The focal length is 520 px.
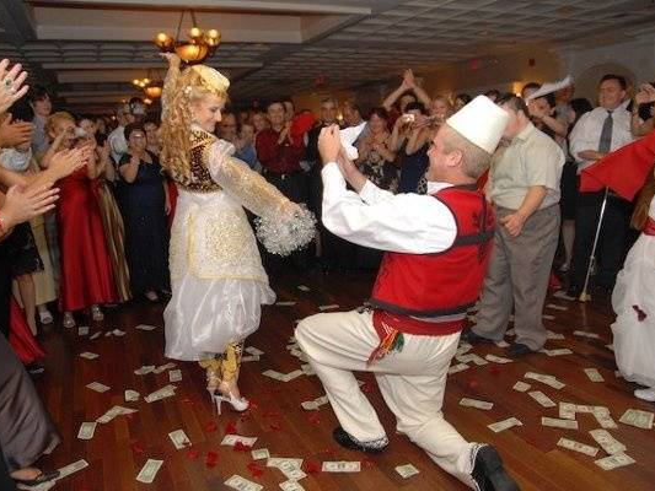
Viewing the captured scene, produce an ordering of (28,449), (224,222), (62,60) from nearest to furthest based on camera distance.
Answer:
(28,449) → (224,222) → (62,60)

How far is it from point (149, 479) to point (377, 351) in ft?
4.34

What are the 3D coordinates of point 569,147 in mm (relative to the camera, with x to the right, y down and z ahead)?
(2650, -1069, 5681)

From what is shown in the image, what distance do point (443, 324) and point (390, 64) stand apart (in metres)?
12.4

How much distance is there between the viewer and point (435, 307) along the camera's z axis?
2254 millimetres

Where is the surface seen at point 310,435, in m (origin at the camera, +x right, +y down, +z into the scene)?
(-0.10, 1.07, 2.94)

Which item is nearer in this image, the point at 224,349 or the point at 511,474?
the point at 511,474

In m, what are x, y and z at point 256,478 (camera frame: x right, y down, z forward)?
(-0.35, 1.14, 2.57)

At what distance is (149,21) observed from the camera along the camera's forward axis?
9.52 meters

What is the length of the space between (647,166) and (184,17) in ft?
27.6

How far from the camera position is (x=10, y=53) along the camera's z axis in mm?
10214

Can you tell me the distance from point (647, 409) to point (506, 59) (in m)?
11.0

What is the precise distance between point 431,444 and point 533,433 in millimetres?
773

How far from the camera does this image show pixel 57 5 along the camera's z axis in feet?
27.8

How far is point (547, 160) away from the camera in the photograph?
3.49 meters

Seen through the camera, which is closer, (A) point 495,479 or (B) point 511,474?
(A) point 495,479

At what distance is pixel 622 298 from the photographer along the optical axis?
342 cm

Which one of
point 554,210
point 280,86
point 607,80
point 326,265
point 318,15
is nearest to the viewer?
point 554,210

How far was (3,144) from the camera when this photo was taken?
8.90 feet

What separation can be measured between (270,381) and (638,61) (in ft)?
32.7

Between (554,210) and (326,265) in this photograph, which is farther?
(326,265)

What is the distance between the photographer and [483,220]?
2.21 metres

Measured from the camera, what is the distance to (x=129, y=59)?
38.0 ft
